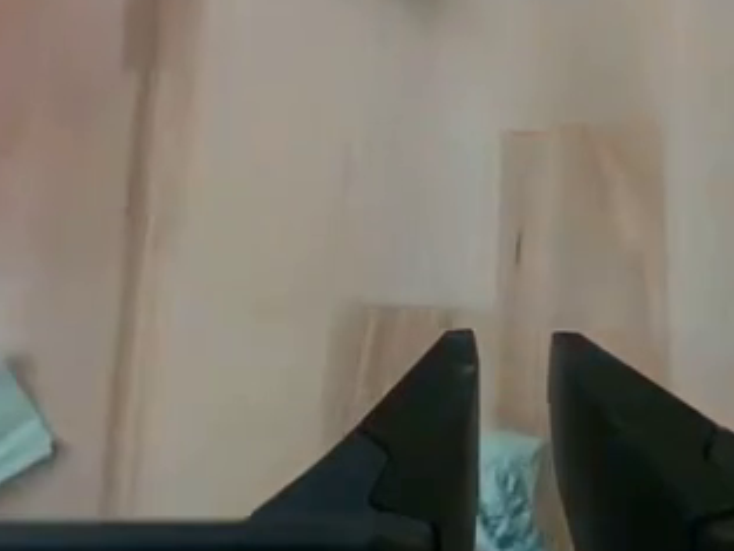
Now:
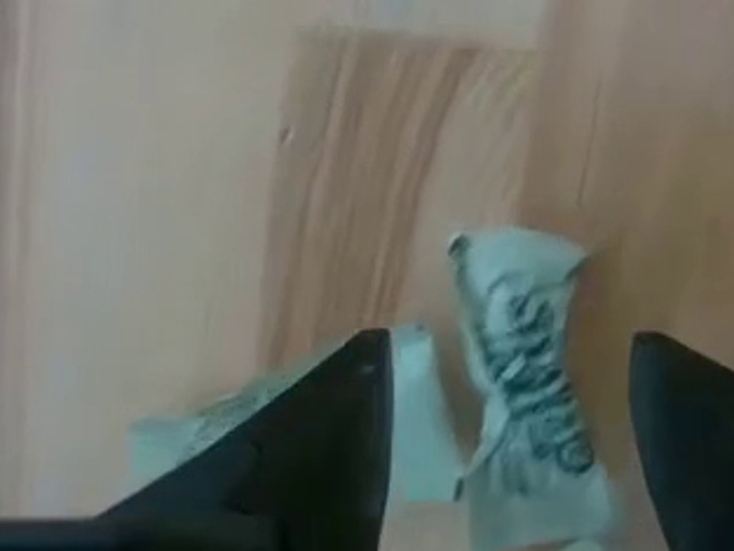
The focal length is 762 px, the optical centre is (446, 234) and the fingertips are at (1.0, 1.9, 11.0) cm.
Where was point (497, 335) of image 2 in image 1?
[490, 503]
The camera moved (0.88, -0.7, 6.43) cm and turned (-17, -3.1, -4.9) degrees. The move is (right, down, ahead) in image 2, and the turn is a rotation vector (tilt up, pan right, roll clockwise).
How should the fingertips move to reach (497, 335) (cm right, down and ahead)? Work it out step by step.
In image 1: (490, 503)
Lens distortion: small
Corrected for the turn = (490, 503) rotated by (17, 3.1, 4.9) degrees = (516, 272)
Parallax in y = 272 − 335 = -63 px
Pixels from centre = 272 − 234 = 38 px
Depth = (focal length × move down − pixels from centre × move ahead) ÷ parallax = (762 × (-0.7) − 38 × 6.43) ÷ (-63) = (-533.4 − 244.34) ÷ (-63) = -777.74 ÷ (-63) = 12.3 cm
Right of the camera = (x − centre x) × depth ÷ focal length = (497 − 446) × 12.3 ÷ 762 = 0.8 cm
Down from the camera = (y − centre y) × depth ÷ focal length = (335 − 234) × 12.3 ÷ 762 = 1.6 cm
Offset = (right, down, depth) − fingertips = (0.8, 1.6, 12.3) − (1.0, 1.9, 11.0) = (-0.2, -0.3, 1.3) cm
If I closed now, would that point be between the fingertips? maybe
